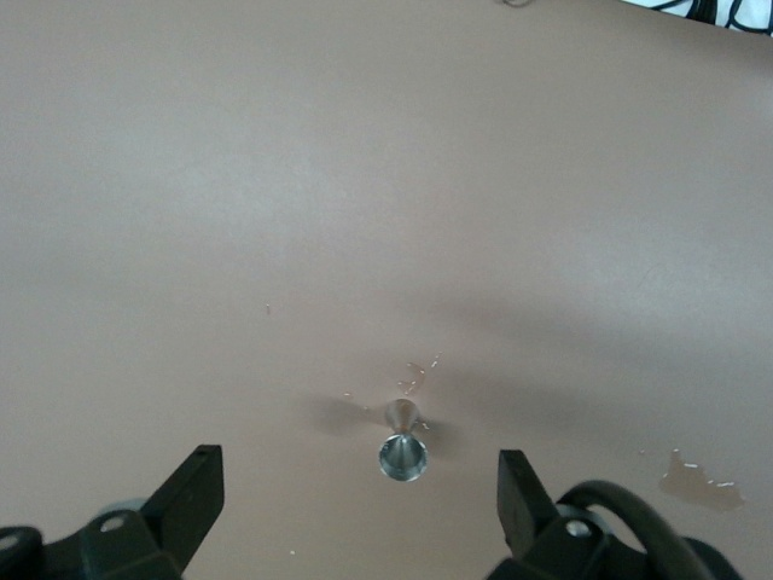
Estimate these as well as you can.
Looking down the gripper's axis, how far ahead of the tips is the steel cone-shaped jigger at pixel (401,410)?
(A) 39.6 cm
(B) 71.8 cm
(A) 39.6 cm
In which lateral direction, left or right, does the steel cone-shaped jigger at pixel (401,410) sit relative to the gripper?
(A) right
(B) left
(A) right
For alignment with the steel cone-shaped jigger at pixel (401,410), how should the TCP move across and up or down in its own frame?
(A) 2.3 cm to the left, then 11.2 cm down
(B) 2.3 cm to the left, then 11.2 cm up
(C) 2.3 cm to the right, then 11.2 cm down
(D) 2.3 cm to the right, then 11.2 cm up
(C) 2.3 cm to the right, then 11.2 cm down
